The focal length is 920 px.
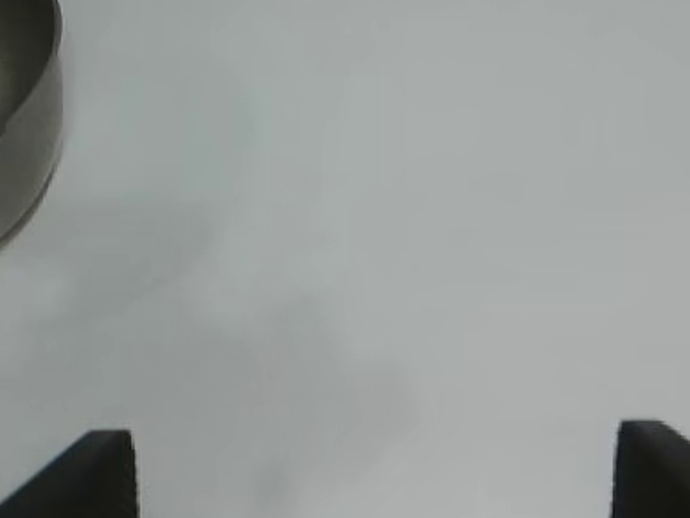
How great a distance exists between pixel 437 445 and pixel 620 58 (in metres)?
0.27

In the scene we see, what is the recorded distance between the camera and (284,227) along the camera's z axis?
0.43 meters

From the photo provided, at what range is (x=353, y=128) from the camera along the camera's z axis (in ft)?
1.56

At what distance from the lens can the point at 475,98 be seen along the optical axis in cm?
49.2

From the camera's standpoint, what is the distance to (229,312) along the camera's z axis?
0.39m

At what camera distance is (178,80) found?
503 millimetres

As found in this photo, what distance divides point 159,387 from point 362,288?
0.315 feet

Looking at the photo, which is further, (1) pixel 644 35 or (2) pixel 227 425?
(1) pixel 644 35

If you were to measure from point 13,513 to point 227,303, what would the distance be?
0.987 ft

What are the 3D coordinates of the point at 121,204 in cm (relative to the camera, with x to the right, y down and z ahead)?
(-10.6, -2.6, 43.7)

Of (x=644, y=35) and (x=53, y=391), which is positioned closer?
(x=53, y=391)

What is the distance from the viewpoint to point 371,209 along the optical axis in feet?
1.43

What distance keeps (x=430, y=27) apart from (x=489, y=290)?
7.94 inches

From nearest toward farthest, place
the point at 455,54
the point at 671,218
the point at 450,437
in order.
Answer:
the point at 450,437
the point at 671,218
the point at 455,54

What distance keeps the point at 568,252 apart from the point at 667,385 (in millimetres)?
77

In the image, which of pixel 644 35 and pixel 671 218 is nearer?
pixel 671 218

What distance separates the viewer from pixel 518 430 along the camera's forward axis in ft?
1.16

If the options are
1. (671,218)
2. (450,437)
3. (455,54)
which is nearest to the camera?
(450,437)

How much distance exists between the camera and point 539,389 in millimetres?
366

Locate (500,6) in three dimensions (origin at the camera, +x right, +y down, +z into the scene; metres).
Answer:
(0.093, -0.151, 0.551)

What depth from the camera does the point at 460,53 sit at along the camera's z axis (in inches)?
20.46

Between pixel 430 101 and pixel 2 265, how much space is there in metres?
0.23

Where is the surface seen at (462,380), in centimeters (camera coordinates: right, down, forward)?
(4.7, 4.9, 36.9)
